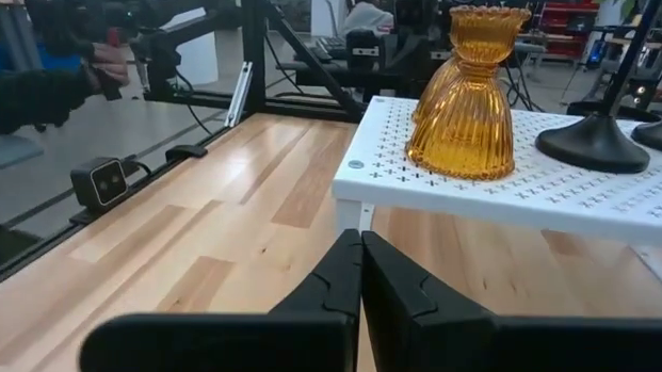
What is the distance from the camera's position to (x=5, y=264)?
301mm

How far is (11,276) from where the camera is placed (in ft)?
0.948

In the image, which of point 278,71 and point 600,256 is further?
point 278,71

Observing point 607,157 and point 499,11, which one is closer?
point 499,11

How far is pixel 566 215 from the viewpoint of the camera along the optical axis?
17.5 centimetres

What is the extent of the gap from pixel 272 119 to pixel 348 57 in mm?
225

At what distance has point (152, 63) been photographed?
760mm

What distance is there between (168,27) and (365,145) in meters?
0.738

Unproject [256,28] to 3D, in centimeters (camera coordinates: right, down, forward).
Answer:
(-14.8, -31.2, 68.2)

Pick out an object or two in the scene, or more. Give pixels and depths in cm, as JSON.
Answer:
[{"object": "amber holder", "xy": [467, 103], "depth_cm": 20.0}]

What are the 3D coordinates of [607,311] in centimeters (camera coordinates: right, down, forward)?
(23.6, 10.7, 29.6)

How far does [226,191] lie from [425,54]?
33.4 cm

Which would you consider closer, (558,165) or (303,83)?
(558,165)

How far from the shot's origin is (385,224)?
0.395 metres

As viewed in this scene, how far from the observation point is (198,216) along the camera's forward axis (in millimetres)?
386

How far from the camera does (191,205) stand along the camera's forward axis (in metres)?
0.408

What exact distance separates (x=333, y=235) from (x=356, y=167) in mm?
177

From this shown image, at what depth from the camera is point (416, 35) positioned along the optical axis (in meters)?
0.489
